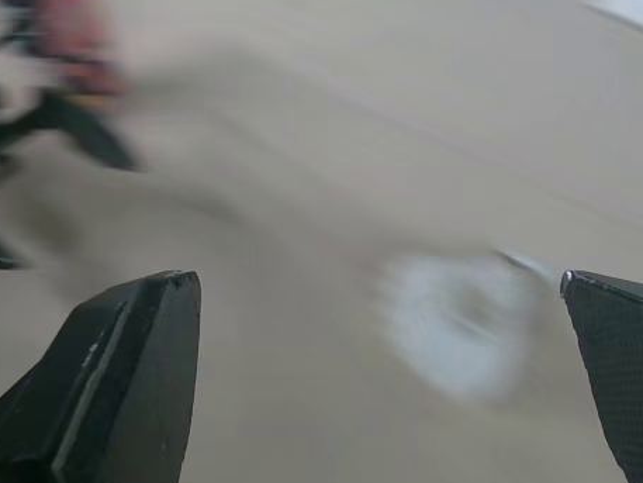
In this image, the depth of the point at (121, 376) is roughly 6.3 cm.
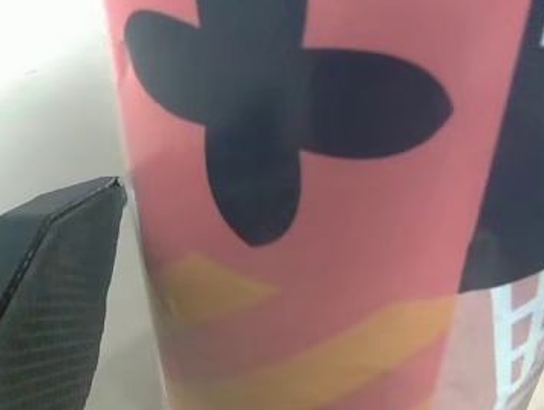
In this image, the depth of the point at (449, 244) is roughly 5.6 cm.
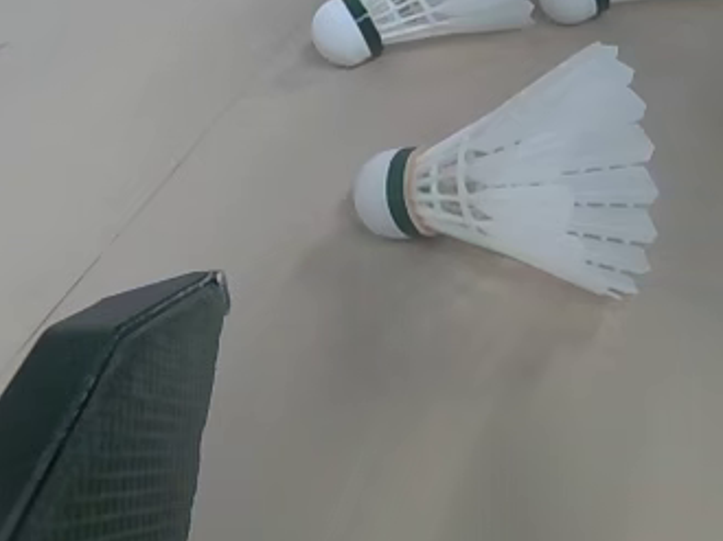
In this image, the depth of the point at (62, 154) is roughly 32.7 cm.
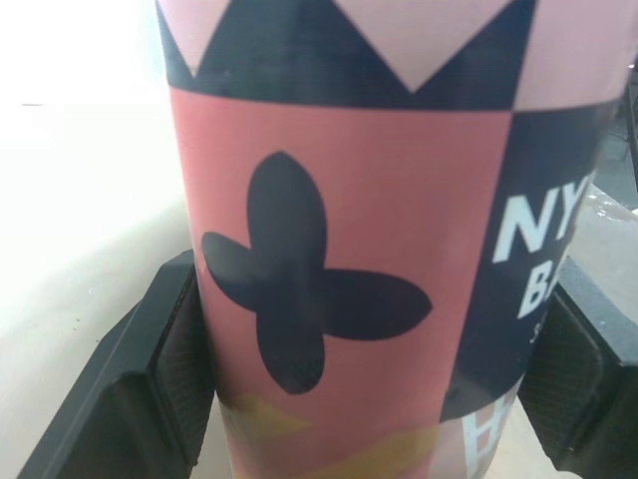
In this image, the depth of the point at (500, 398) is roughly 6.4 cm.
